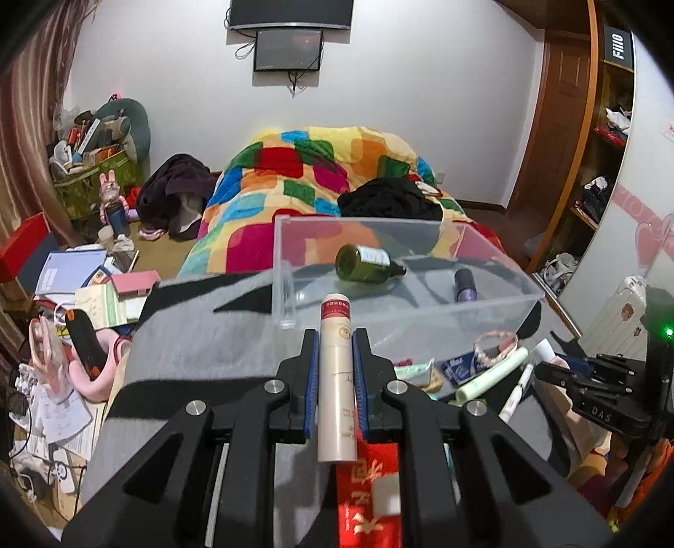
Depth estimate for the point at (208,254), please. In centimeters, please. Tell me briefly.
The distance between the lens and the point at (208,254) is 45.2 centimeters.
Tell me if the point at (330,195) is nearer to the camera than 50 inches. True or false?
true
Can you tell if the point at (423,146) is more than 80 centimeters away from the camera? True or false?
true
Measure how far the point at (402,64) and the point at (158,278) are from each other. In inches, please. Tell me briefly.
The 3D distance between the point at (402,64) and the point at (158,278) comes to 71.7 inches.
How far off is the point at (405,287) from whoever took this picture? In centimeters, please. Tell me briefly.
The camera sees the point at (405,287) at a depth of 31.5 centimeters.
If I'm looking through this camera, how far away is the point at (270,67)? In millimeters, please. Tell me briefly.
From the viewpoint of this photo, the point at (270,67) is 1141 millimeters away.
